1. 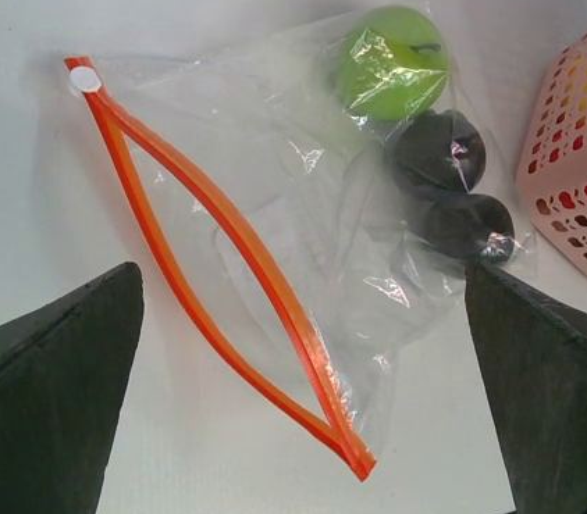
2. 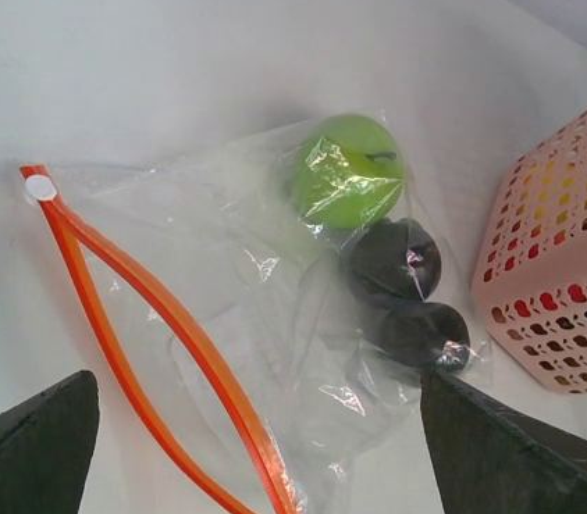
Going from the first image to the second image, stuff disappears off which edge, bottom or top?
bottom
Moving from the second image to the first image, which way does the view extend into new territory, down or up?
down
